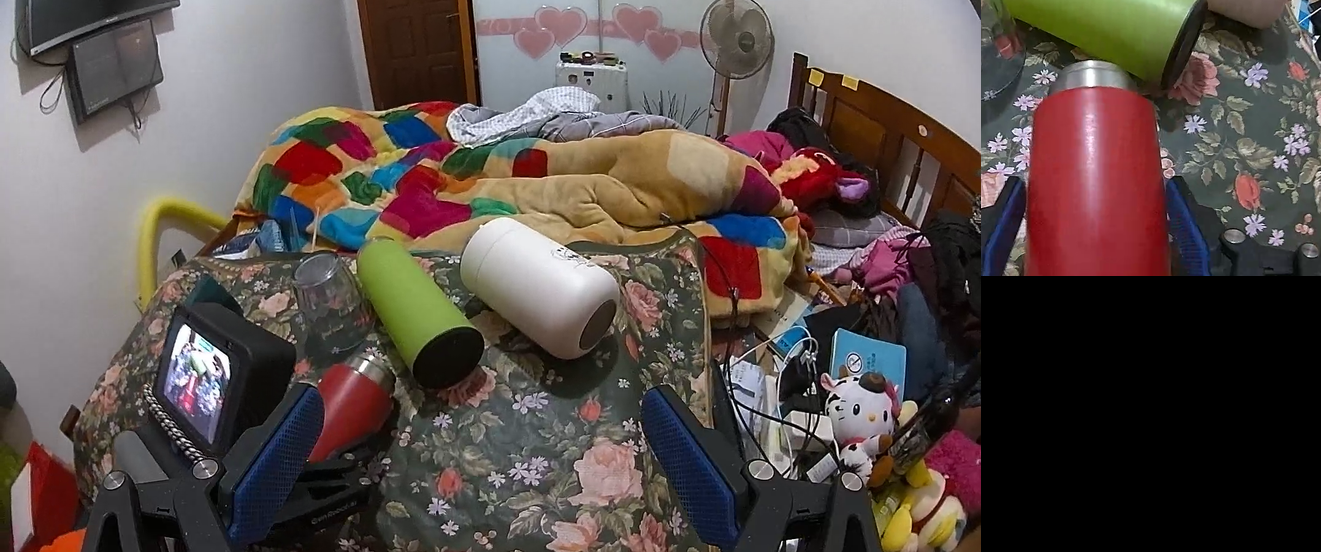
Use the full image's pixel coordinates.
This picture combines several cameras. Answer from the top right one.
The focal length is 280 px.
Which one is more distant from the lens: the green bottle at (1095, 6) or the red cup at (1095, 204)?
the green bottle

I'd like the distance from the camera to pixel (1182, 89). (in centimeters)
around 19.1 centimeters

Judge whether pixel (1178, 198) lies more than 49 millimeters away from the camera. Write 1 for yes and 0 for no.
1

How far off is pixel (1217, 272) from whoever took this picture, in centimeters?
around 7.1 centimeters

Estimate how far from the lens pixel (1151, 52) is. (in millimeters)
around 144 millimeters

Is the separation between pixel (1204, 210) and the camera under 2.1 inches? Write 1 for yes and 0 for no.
0

